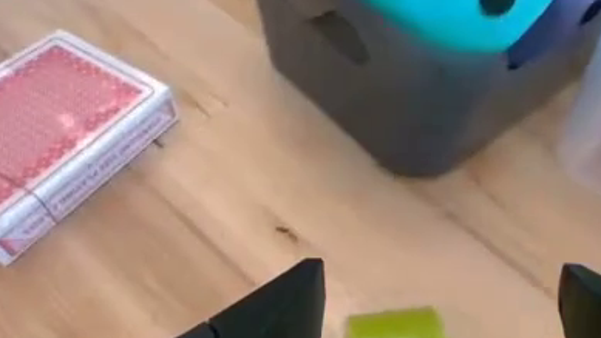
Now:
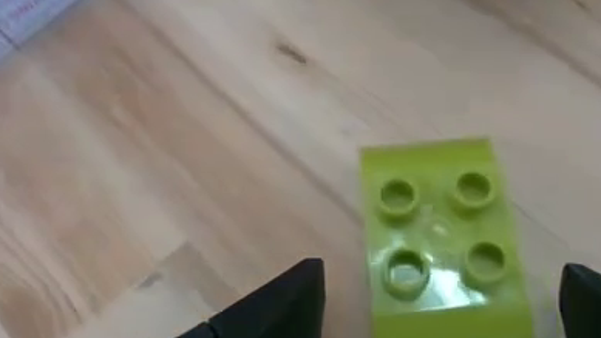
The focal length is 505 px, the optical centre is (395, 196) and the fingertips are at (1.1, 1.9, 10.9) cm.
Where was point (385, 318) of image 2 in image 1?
out of view
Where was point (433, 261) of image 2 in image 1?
out of view
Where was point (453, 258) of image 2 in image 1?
out of view
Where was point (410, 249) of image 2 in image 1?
out of view
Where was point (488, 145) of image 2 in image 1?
[435, 315]
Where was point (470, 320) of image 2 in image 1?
out of view
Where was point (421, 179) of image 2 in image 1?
out of view
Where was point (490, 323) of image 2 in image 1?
out of view
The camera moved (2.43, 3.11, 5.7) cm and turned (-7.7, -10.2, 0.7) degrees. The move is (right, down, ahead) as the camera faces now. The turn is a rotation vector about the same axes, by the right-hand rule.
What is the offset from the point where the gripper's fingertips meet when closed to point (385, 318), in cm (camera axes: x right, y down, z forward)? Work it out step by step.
In image 1: out of view, so can't triangulate
Depth by eye ~ 9.8 cm
Right of the camera = (x - centre x) * depth / focal length = (385 - 395) * 9.8 / 505 = -0.2 cm
Down from the camera = (y - centre y) * depth / focal length = (318 - 196) * 9.8 / 505 = 2.4 cm
Offset = (right, down, depth) - fingertips = (-0.2, 2.4, 9.8) - (1.1, 1.9, 10.9) = (-1.3, 0.5, -1.1) cm
Is that point where the fingertips would close? yes
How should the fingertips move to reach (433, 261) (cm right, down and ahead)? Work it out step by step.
In image 1: out of view, so can't triangulate
Depth by eye ~ 10.2 cm
Right of the camera = (x - centre x) * depth / focal length = (433 - 395) * 10.2 / 505 = 0.8 cm
Down from the camera = (y - centre y) * depth / focal length = (261 - 196) * 10.2 / 505 = 1.3 cm
Offset = (right, down, depth) - fingertips = (0.8, 1.3, 10.2) - (1.1, 1.9, 10.9) = (-0.3, -0.6, -0.7) cm
Is that point where the fingertips would close? yes
